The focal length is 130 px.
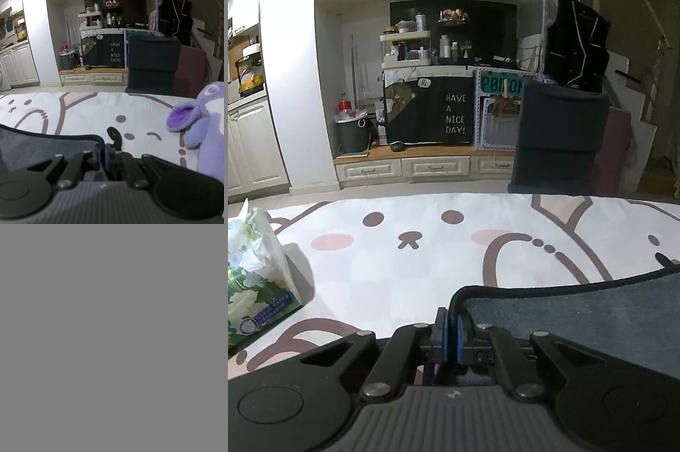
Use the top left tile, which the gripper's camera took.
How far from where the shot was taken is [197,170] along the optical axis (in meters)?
0.136

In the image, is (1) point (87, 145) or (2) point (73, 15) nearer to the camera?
(1) point (87, 145)

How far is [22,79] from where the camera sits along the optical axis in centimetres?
198.8

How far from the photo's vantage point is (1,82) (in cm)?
199.4

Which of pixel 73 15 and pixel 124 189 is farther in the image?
pixel 73 15

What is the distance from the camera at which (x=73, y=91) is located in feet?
6.112

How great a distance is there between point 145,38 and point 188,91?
1171 millimetres

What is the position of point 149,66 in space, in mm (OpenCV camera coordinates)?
(268, -321, 853)

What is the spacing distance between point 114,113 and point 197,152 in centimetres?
18.0

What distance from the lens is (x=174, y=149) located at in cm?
18.9

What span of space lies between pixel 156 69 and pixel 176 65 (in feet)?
0.547

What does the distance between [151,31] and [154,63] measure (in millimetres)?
932

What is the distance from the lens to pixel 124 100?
29.8 centimetres

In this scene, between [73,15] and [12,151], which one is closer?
[12,151]

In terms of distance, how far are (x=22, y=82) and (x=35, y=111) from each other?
95.11 inches

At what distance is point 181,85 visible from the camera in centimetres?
148.9

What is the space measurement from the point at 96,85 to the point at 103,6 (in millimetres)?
1231

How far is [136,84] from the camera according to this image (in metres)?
0.952

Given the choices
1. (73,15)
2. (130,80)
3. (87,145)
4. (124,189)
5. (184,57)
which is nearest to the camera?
(124,189)

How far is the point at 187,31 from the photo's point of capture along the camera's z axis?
119.7cm

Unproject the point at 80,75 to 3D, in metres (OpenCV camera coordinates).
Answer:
(-0.473, -0.567, 1.861)

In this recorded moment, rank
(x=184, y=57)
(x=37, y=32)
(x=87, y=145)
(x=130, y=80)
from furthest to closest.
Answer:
1. (x=37, y=32)
2. (x=184, y=57)
3. (x=130, y=80)
4. (x=87, y=145)

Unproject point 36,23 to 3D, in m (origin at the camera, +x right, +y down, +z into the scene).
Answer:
(-1.076, -1.337, 1.309)
